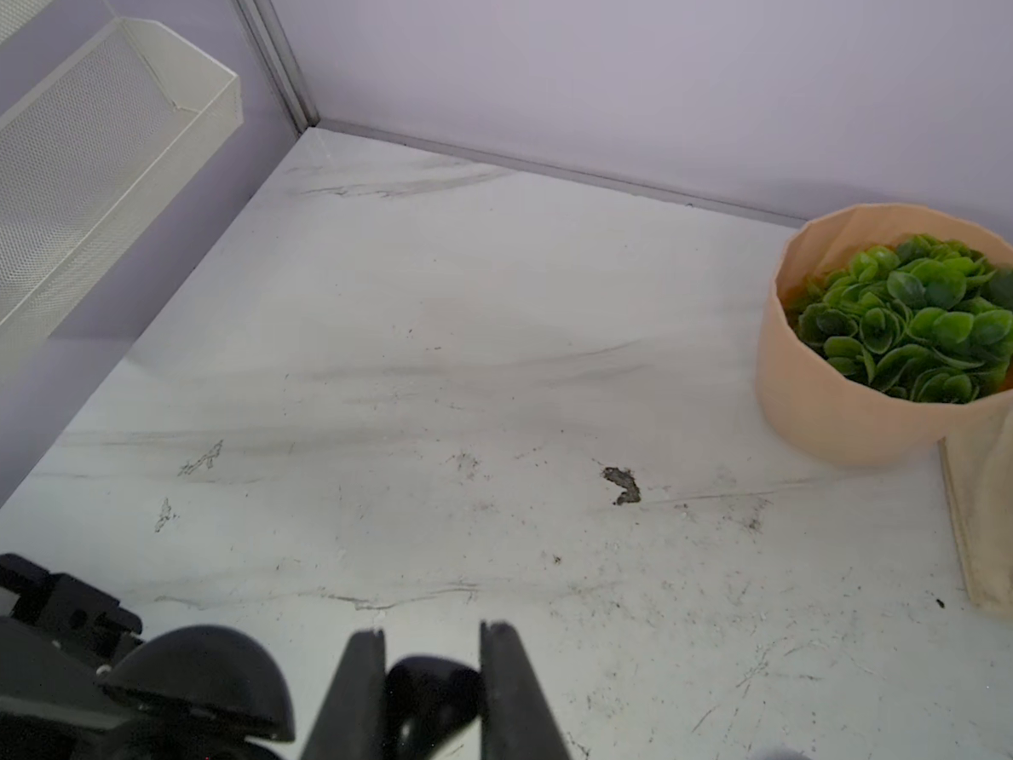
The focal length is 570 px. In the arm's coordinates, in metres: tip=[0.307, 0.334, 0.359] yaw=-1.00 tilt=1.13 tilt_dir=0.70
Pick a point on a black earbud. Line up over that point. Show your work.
Black earbud: at (429, 710)
Where the gripper would land: (421, 656)
Error right in the picture ≈ 0.002 m
Error up in the picture ≈ -0.007 m
Picture right, in the arm's axes = (cos(yaw), sin(yaw)) = (cos(-1.00), sin(-1.00)) = (0.540, -0.841)
Picture up, in the arm's axes = (-sin(yaw), cos(yaw)) = (0.841, 0.540)
Move = error right * picture right + error up * picture up = 0.002 * (0.540, -0.841) + (-0.007) * (0.841, 0.540) = (-0.005, -0.005) m
Target = tip + move = (0.307, 0.334) + (-0.005, -0.005) = (0.302, 0.329) m
Distance to move = sqrt((-0.005)^2 + (-0.005)^2) = 0.007 m
Lined up to begin with (within 0.02 m)? 0.007 < 0.02, so yes
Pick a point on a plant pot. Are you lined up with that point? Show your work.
Plant pot: at (860, 401)
Where the gripper would land: (421, 656)
Error right in the picture ≈ 0.192 m
Error up in the picture ≈ 0.142 m
Picture right, in the arm's axes = (cos(yaw), sin(yaw)) = (cos(-1.00), sin(-1.00)) = (0.540, -0.841)
Picture up, in the arm's axes = (-sin(yaw), cos(yaw)) = (0.841, 0.540)
Move = error right * picture right + error up * picture up = 0.192 * (0.540, -0.841) + 0.142 * (0.841, 0.540) = (0.223, -0.085) m
Target = tip + move = (0.307, 0.334) + (0.223, -0.085) = (0.530, 0.249) m
Distance to move = sqrt(0.223^2 + (-0.085)^2) = 0.239 m
Lined up (within 0.02 m)? 0.239 >= 0.02, so no
